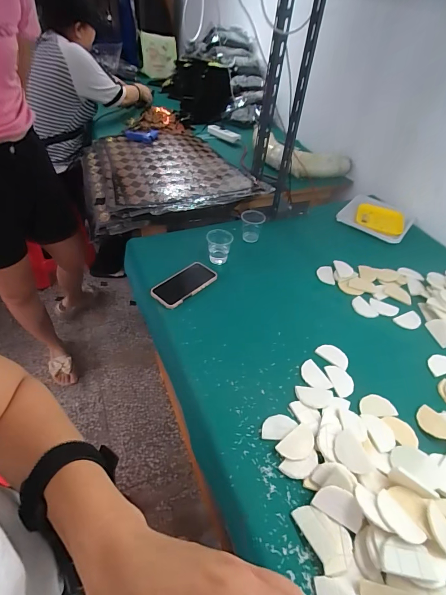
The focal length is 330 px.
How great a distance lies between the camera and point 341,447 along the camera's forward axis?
520 mm

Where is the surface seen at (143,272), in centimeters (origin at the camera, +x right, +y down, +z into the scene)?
(-19.9, -6.2, 81.8)

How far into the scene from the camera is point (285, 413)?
58.3cm

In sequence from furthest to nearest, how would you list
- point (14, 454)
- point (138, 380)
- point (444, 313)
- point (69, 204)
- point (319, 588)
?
1. point (138, 380)
2. point (69, 204)
3. point (444, 313)
4. point (319, 588)
5. point (14, 454)

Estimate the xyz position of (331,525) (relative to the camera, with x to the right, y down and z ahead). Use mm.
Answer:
(153, 322, 459)

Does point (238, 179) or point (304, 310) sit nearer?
point (304, 310)

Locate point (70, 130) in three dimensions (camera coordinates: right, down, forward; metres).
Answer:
(-0.667, -0.731, 1.425)

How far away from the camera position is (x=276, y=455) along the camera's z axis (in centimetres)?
53.1

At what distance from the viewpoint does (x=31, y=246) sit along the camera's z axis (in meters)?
1.446

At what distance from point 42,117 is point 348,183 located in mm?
1322

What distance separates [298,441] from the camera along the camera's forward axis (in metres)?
0.541

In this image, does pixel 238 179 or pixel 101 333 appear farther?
pixel 101 333

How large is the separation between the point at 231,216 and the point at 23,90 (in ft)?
2.121

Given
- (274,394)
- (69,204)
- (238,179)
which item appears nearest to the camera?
(274,394)

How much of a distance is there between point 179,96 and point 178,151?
2.692 feet

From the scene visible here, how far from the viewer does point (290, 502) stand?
484mm

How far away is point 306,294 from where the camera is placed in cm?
81.7

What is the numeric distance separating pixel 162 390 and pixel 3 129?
1037mm

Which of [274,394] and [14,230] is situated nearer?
[274,394]

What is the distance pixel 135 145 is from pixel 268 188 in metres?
0.578

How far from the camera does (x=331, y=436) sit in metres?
0.541

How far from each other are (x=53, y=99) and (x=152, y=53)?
3.973 ft

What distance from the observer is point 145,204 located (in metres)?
0.962
